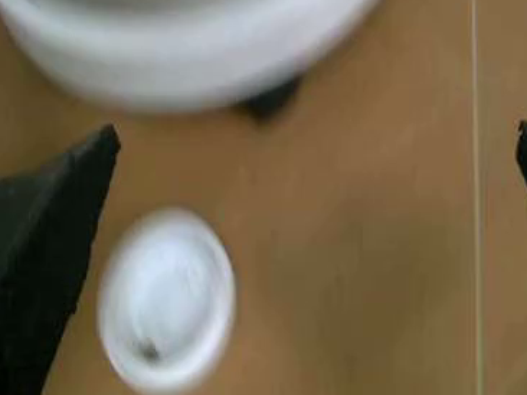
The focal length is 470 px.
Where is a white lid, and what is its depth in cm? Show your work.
Pixel: (166, 299)
Edge pixels: (98, 302), (235, 302)
Apparent size = 235 - 98 = 137 px
Physical size ≈ 9.9 cm
Depth = focal length × physical size / apparent size = 470 × 9.9 / 137 = 34.0 cm
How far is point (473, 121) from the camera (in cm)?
37.8
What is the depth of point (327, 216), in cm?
35.8
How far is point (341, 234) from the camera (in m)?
0.35
